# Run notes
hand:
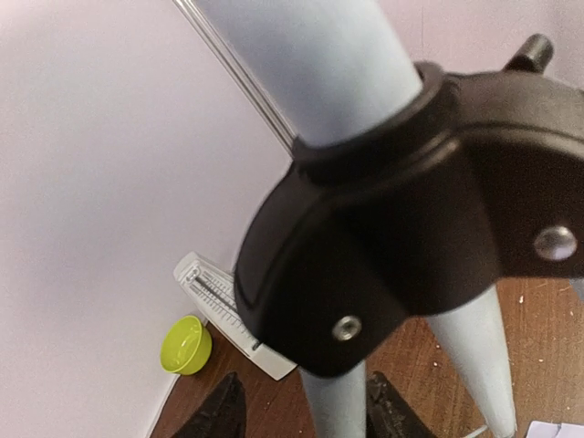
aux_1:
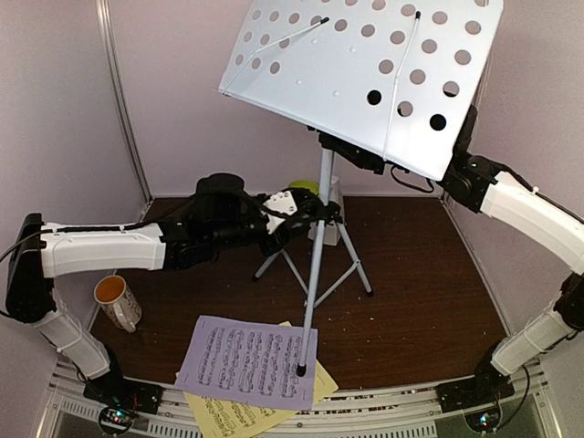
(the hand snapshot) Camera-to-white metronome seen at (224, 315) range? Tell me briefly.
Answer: About 34.8 centimeters from the camera.
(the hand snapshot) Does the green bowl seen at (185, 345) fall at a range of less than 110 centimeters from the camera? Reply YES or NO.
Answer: YES
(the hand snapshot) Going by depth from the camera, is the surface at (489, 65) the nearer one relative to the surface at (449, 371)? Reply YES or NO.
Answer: NO
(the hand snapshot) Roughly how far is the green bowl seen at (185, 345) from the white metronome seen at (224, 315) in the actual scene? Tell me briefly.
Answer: Just about 24.3 centimeters.
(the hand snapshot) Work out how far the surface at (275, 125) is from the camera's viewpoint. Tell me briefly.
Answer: 78.1 centimeters or so.
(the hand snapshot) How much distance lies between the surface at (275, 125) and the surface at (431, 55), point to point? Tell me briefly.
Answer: Close to 43.3 centimeters.
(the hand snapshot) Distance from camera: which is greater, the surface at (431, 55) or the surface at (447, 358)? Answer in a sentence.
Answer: The surface at (431, 55) is the more distant one.
